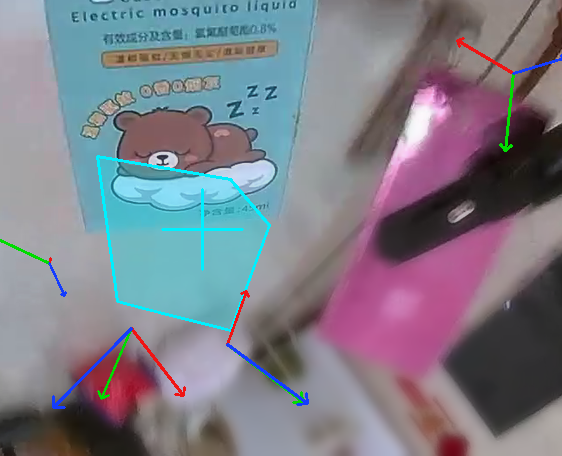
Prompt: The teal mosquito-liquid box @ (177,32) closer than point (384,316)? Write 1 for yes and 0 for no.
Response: 1

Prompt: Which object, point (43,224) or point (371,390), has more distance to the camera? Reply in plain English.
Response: Probably point (371,390).

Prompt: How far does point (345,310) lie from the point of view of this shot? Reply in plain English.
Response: Around 22.9cm.

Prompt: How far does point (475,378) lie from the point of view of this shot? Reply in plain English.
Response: The depth is 318.8cm.

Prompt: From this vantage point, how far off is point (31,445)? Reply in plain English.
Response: Its depth is about 65.1cm.

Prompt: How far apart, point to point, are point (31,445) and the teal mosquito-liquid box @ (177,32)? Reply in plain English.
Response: My estimate is 73.9cm.

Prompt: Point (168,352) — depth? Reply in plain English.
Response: Estimated at 59.3cm.

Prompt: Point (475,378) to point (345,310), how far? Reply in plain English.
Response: I'd say 334.8cm.

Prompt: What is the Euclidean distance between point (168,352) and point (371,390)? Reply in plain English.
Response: ~336.8cm

